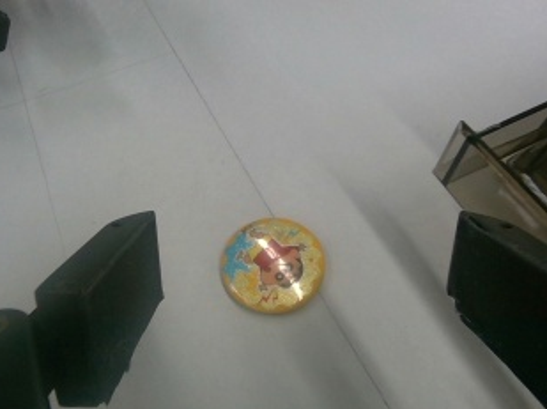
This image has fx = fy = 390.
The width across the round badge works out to 4.3 centimeters.
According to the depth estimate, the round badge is 16.2 centimeters from the camera.
